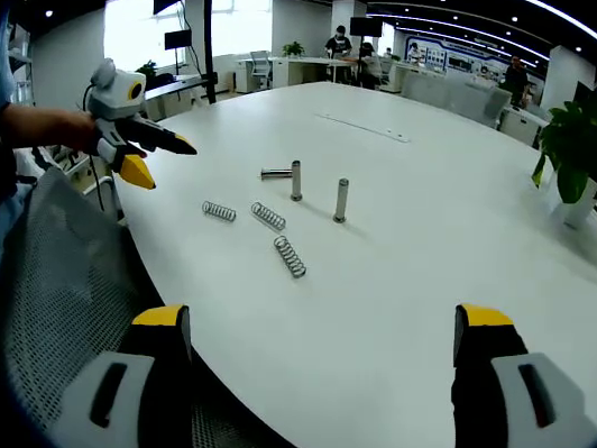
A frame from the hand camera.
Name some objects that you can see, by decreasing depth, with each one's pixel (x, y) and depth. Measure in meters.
- gray mesh chair: [386, 63], 3.821 m
- gray mesh chair: [262, 67], 3.815 m
- green potted plant: [295, 48], 3.755 m
- black monitor: [369, 27], 2.852 m
- black monitor: [174, 39], 2.806 m
- green potted plant: [148, 69], 1.996 m
- metal pin: [296, 186], 0.326 m
- metal pin: [339, 216], 0.302 m
- metal spring: [264, 213], 0.300 m
- metal spring: [216, 210], 0.299 m
- metal spring: [296, 267], 0.230 m

